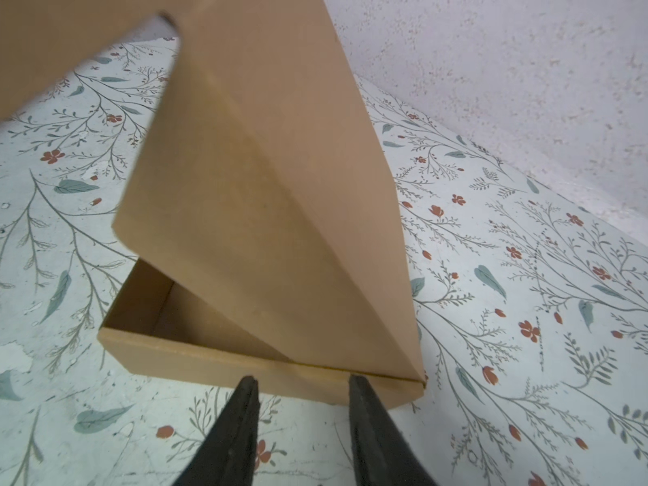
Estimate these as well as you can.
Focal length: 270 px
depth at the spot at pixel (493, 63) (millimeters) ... 400
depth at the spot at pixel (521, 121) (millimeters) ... 408
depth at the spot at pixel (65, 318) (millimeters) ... 161
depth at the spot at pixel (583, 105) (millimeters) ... 361
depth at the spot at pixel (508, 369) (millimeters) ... 209
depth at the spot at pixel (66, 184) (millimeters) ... 220
